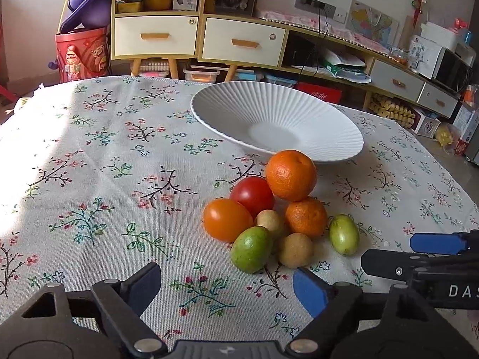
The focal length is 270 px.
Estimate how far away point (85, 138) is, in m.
0.268
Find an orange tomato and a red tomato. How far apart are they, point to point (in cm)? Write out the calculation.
Orange tomato: pixel (227, 219), depth ≈ 18.9 cm
Red tomato: pixel (252, 196), depth ≈ 20.6 cm
Difference across the image ≈ 2.6 cm
Depth difference = 20.6 - 18.9 = 1.7 cm
Total distance = sqrt(difference across the image^2 + depth difference^2) = sqrt(2.6^2 + 1.7^2) = 3.1 cm
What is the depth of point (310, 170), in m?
0.192
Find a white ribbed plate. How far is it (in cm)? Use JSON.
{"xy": [277, 127], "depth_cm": 34.0}
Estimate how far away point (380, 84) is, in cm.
120.2
